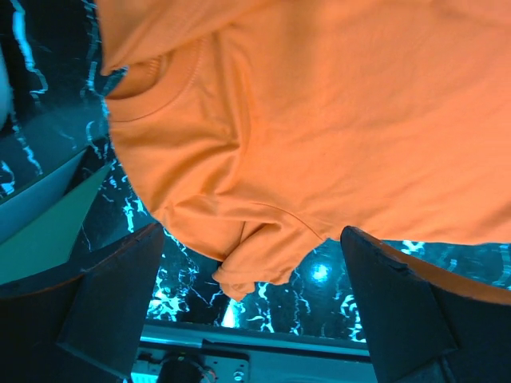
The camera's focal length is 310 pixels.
The forward offset of the collar @ (156, 88) from the gripper's fingertips along the approach axis is 166mm.
Seen from the wrist camera, the collar @ (156, 88) is offset from the fingertips by 88mm to the left.
In the pointing direction, the distance still to close between the jaws and the bunched sleeve @ (255, 264) is 88mm.
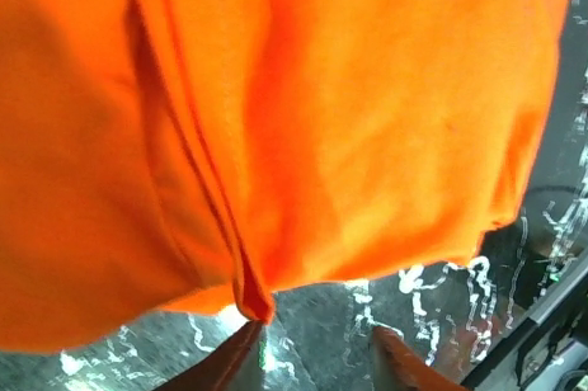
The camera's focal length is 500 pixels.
The forward offset of the orange t-shirt @ (247, 126) from the gripper's fingertips along the approach axis is 33mm.
Seen from the wrist camera, the orange t-shirt @ (247, 126) is offset from the fingertips by 19mm to the left.
